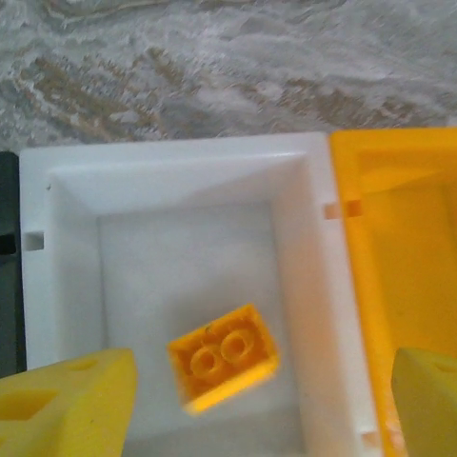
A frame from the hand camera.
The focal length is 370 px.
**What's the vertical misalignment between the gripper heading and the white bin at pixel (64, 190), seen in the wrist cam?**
2.3 centimetres up.

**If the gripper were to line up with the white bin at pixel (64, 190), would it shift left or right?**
Left.

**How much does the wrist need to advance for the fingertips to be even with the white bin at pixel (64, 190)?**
About 6.8 centimetres.

